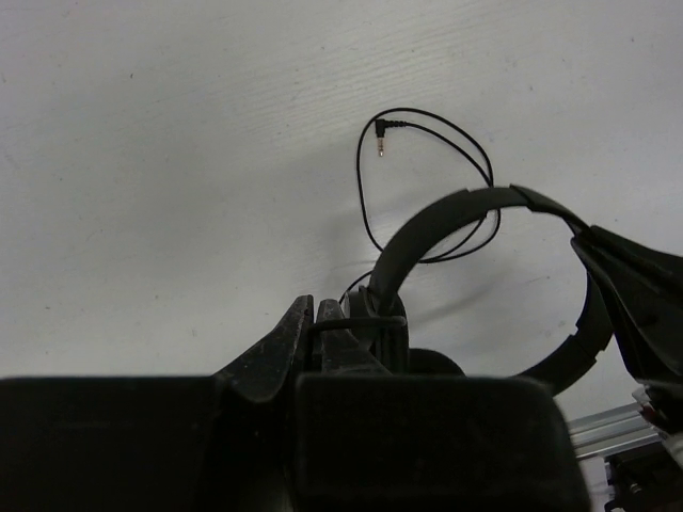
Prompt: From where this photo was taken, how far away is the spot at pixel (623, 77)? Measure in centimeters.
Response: around 32.3 cm

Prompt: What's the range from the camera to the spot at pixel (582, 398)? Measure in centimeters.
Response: around 40.2 cm

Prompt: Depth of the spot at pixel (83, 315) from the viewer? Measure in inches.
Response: around 14.3 in

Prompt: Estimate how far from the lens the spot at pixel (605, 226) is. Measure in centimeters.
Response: around 35.6 cm

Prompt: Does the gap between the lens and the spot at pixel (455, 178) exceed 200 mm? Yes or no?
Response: yes

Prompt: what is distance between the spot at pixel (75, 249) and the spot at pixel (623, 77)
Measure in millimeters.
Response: around 462 mm

